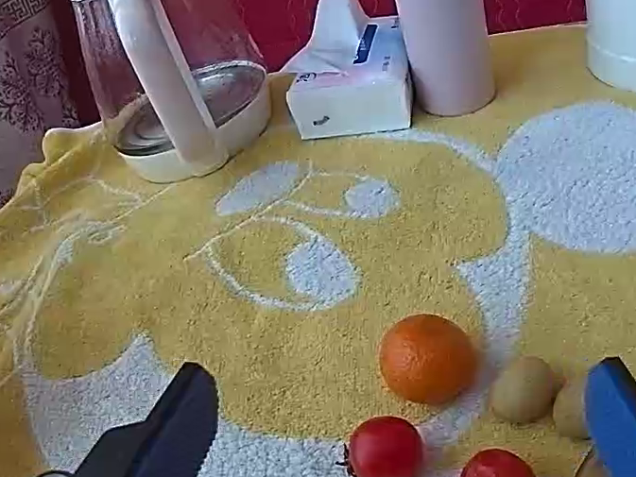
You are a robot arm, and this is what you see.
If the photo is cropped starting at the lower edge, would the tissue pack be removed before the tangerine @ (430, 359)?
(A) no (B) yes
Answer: (A) no
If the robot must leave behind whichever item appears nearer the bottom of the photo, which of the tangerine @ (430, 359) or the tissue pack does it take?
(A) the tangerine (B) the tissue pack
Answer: (B) the tissue pack
